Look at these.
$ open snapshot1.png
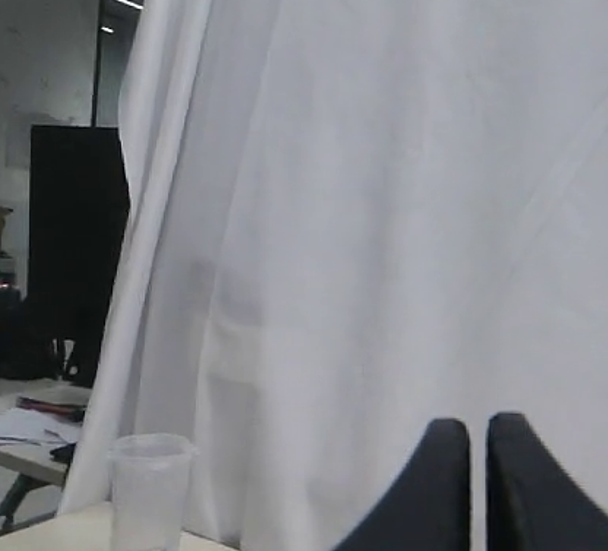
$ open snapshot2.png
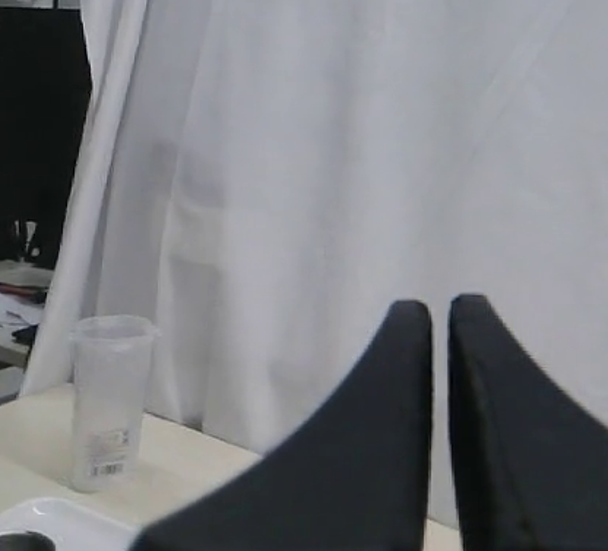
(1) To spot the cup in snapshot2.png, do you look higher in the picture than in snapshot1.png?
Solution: yes
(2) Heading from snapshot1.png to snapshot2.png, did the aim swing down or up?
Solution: down
